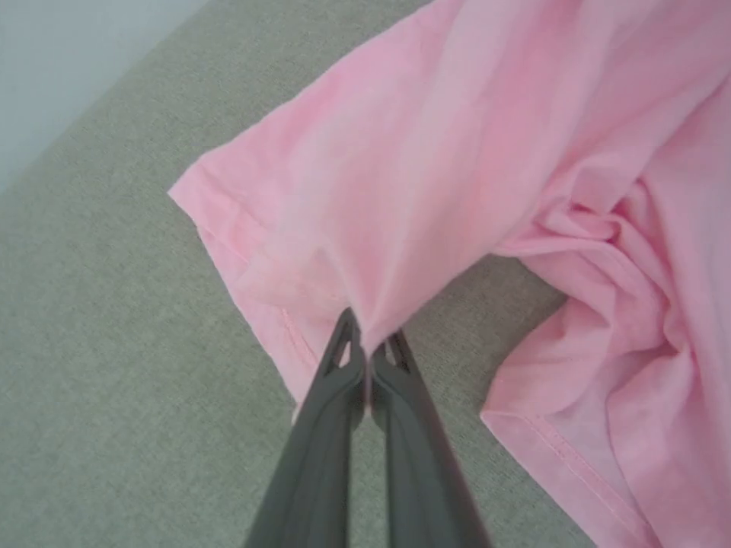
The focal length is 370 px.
How far from the camera would you say the surface at (619, 332) is?
=> 15.0 centimeters
The surface at (616, 494) closer than the surface at (156, 309)? Write 1 for yes and 0 for no.
=> 1
distance camera the surface at (101, 278)
=> 22.3 centimeters
From the camera's point of view, is the surface at (609, 257) or the surface at (250, 41) farther away?
=> the surface at (250, 41)
Find the depth of the surface at (426, 332).
=> 16.2 centimeters
